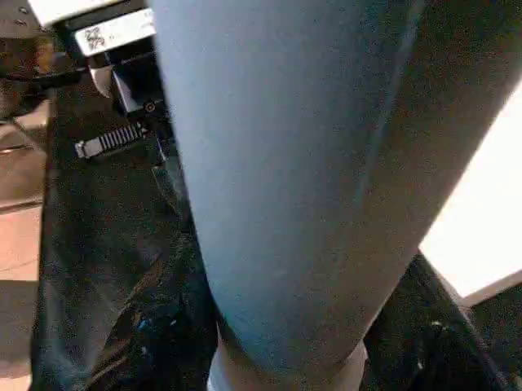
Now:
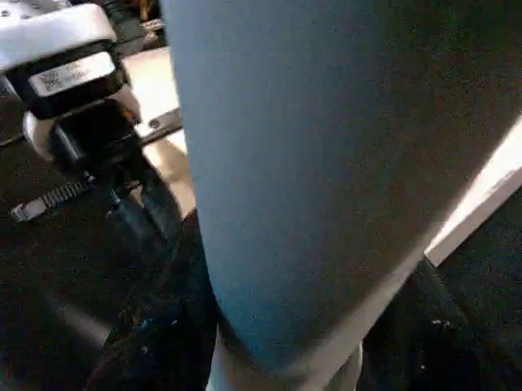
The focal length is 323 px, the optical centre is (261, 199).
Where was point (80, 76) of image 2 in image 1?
[122, 34]
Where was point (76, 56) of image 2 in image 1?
[116, 11]
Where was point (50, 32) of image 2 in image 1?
out of view
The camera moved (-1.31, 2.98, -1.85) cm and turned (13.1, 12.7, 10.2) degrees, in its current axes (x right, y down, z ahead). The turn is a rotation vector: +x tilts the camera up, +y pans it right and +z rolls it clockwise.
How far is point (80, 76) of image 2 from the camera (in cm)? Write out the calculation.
In image 1: (122, 34)
Lens distortion: small
With the camera's turn undone = (122, 34) rotated by (-13.1, -12.7, -10.2) degrees = (20, 137)
Disparity in y = 137 - 76 = 61 px
Pixels from centre = 137 - 199 = -62 px
Depth = (focal length × move down - pixels from centre × move ahead) / disparity = (323 × 2.98 - (-62) × (-1.85)) / 61 = (962.54 - 114.7) / 61 = 847.84 / 61 = 13.9 cm
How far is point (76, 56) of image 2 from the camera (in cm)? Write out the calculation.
In image 1: (116, 11)
Lens distortion: small
With the camera's turn undone = (116, 11) rotated by (-13.1, -12.7, -10.2) degrees = (11, 116)
Disparity in x = 11 - 76 = -65 px
Pixels from centre = 11 - 261 = -250 px
Depth = (focal length × move right - pixels from centre × move ahead) / disparity = (323 × (-1.31) - (-250) × (-1.85)) / (-65) = (-423.13 - 462.5) / (-65) = -885.63 / (-65) = 13.6 cm
